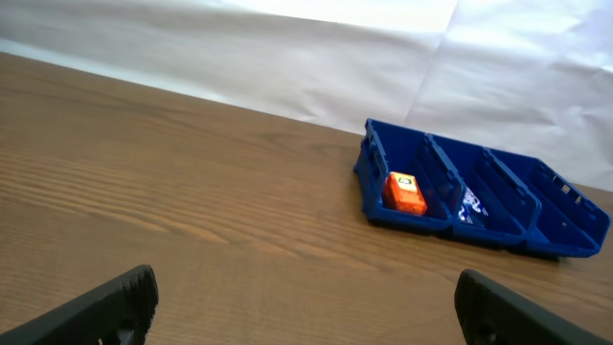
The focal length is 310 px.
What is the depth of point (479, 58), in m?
0.525
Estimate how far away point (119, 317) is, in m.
0.084
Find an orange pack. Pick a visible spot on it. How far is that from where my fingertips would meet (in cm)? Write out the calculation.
Where the fingertips would meet: at (300, 288), depth ≈ 9.6 cm
Orange pack: at (403, 197), depth ≈ 38.4 cm
Ahead = object depth - fingertip depth = 38.4 - 9.6 = 28.8 cm
Right of the fingertips ≈ 12.9 cm
Down from the fingertips ≈ -0.5 cm
Total distance = sqrt(ahead^2 + right^2 + down^2) = sqrt(28.8^2 + 12.9^2 + (-0.5)^2) = 31.6 cm
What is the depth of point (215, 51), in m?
0.551
